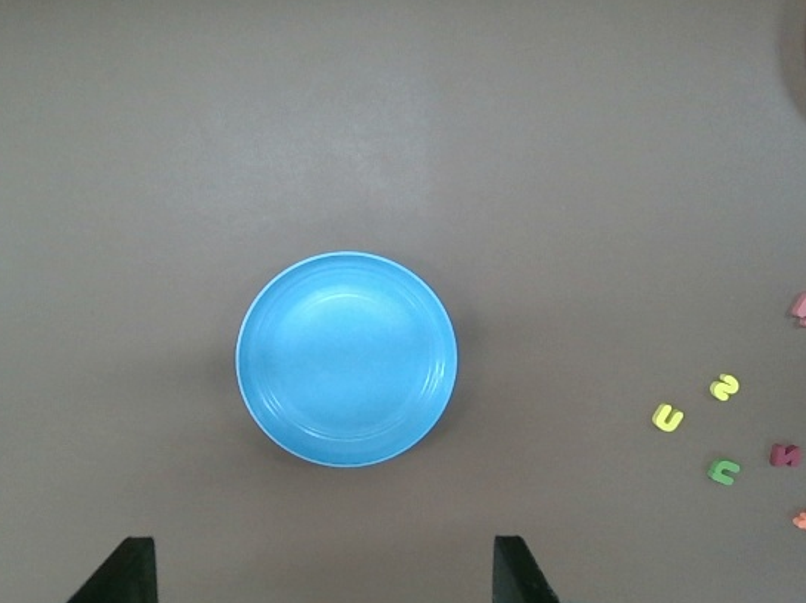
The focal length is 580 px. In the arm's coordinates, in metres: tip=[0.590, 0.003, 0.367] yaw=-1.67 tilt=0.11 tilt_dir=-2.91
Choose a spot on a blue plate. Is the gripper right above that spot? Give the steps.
Blue plate: pixel (346, 345)
Where the gripper would land: (337, 326)
Gap right in the picture ≈ 0.008 m
Gap up in the picture ≈ -0.018 m
Picture right, in the arm's axes = (cos(yaw), sin(yaw)) = (cos(-1.67), sin(-1.67)) = (-0.099, -0.995)
Picture up, in the arm's axes = (-sin(yaw), cos(yaw)) = (0.995, -0.099)
Move = gap right × picture right + gap up × picture up = 0.008 × (-0.099, -0.995) + (-0.018) × (0.995, -0.099) = (-0.019, -0.006) m
Target = tip + move = (0.590, 0.003) + (-0.019, -0.006) = (0.571, -0.003) m
Length of the move = √((-0.019)² + (-0.006)²) = 0.01992 m
Lined up (within 0.02 m)? 0.01992 < 0.02, so yes
